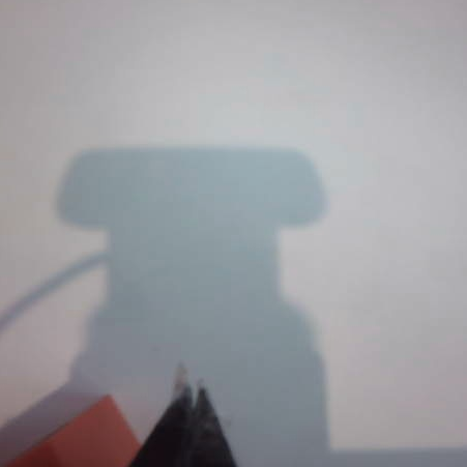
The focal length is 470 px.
- Is the orange block at (100, 433) within a radius of 5 inches around the gripper fingertips? Yes or no?
- yes
